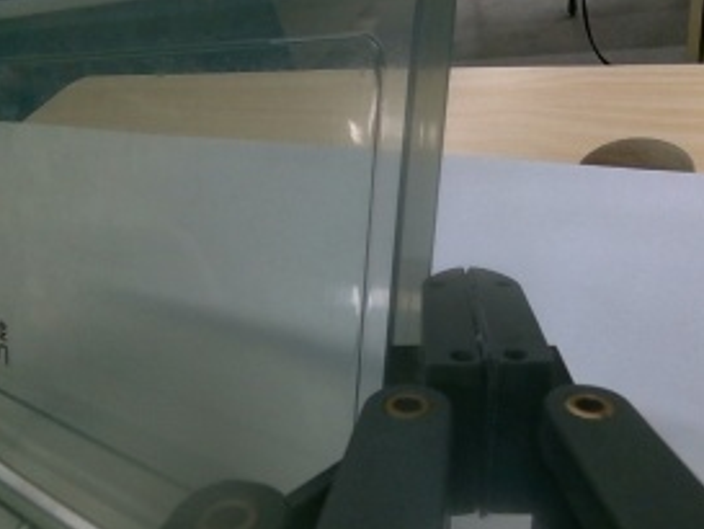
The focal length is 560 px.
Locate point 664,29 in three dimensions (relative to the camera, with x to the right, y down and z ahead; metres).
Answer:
(0.695, -0.524, 1.187)

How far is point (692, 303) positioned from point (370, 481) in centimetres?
15.1

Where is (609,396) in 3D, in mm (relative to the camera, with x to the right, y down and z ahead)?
(33, 17, 69)

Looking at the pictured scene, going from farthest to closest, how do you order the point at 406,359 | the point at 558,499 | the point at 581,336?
the point at 581,336, the point at 406,359, the point at 558,499

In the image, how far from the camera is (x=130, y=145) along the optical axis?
7.50 inches

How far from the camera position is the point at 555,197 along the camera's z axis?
0.22 m

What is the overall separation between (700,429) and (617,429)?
0.341 ft

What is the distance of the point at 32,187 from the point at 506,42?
1470mm

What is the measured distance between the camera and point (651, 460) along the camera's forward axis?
0.06m

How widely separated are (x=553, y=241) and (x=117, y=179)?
0.15 m

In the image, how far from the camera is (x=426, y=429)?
0.07m

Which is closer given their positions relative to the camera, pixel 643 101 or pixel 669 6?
pixel 643 101

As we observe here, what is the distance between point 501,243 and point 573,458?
15.8cm

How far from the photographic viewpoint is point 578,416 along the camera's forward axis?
0.214ft

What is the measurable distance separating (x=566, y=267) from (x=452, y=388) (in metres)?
0.13

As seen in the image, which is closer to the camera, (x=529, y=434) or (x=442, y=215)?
(x=529, y=434)

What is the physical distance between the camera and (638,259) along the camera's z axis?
18.3 centimetres

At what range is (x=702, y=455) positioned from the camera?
13.7cm

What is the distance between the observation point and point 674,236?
183 mm

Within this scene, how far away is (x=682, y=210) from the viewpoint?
189 millimetres

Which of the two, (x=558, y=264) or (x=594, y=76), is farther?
(x=594, y=76)

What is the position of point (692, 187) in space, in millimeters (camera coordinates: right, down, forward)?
(125, -29, 194)

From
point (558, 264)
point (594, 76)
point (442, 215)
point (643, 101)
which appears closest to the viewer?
point (558, 264)
